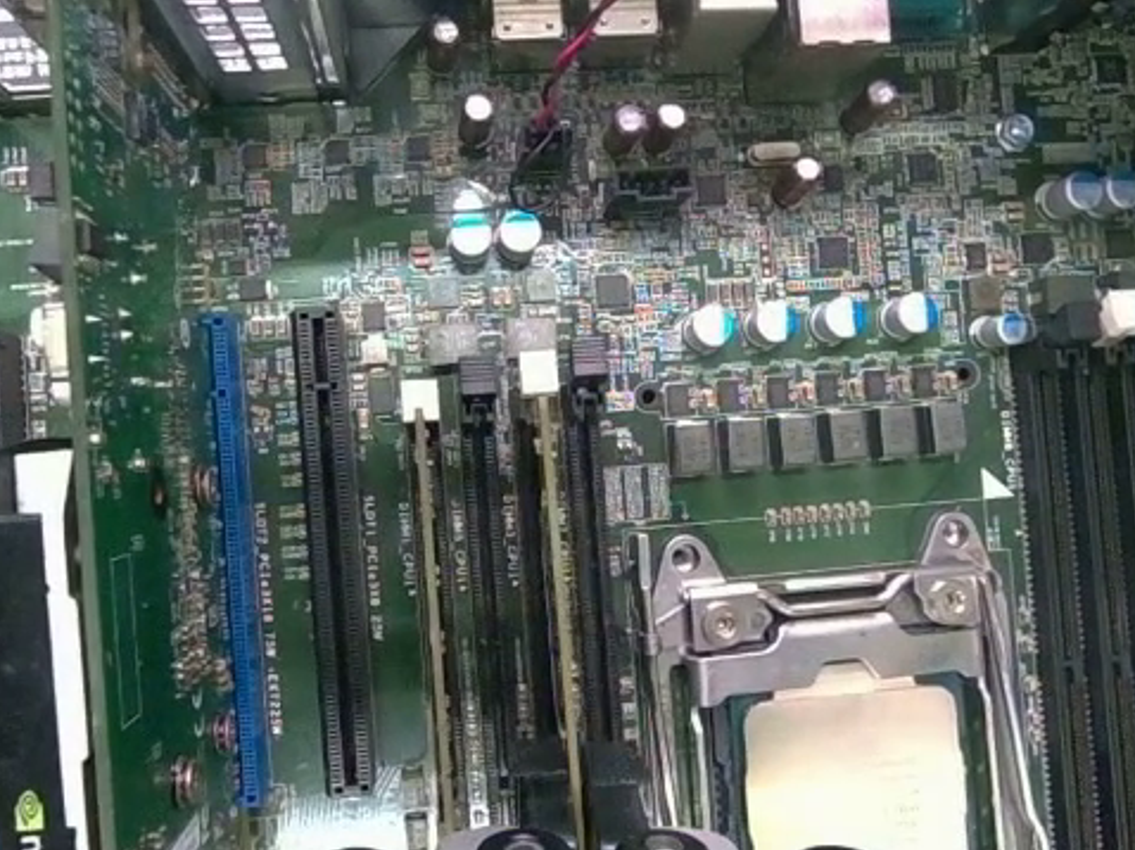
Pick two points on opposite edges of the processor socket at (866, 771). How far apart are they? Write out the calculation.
True size ≈ 4.3 cm
Endpoints: (746, 771), (965, 771)
Apparent size = 965 − 746 = 219 px
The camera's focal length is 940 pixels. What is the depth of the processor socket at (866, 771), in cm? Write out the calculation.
Distance = focal length × true size ÷ apparent size = 940 × 4.3 ÷ 219 = 18.5 cm
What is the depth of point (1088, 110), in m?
0.197
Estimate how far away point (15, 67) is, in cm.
18.1
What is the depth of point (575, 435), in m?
0.181
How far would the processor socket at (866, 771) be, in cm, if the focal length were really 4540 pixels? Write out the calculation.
Distance = focal length × true size ÷ apparent size = 4540 × 4.3 ÷ 219 = 89.1 cm
